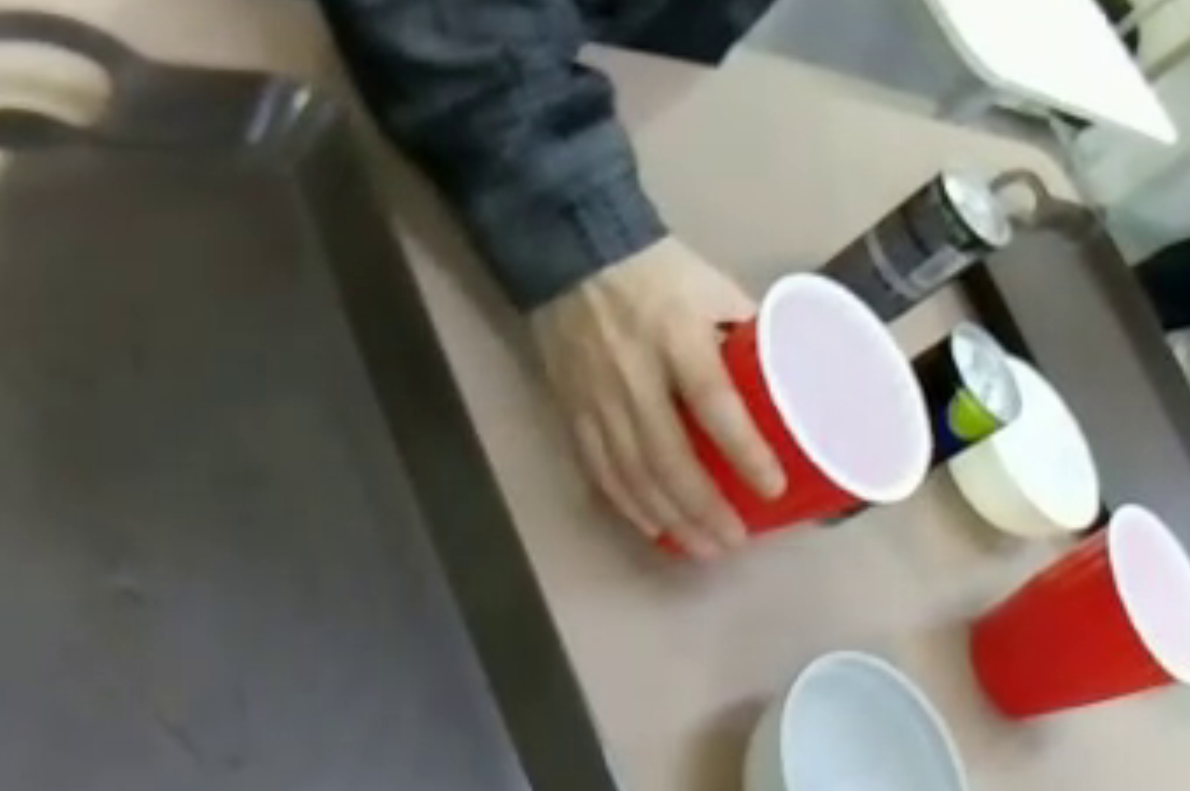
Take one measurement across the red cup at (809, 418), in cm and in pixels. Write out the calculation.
Actual size ≈ 8.7 cm
Edges: (751, 323), (861, 502)
Apparent size = √((861 - 751)² + (502 - 323)²) = 210 px
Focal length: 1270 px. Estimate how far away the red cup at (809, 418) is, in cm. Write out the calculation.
Depth = focal length · actual size / apparent size = 1270 · 8.7 / 210 = 52.6 cm
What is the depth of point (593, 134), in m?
0.517
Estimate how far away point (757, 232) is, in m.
0.788
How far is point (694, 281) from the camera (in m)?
0.535
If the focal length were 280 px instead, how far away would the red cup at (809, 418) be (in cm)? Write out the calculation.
Depth = focal length · actual size / apparent size = 280 · 8.7 / 210 = 11.6 cm
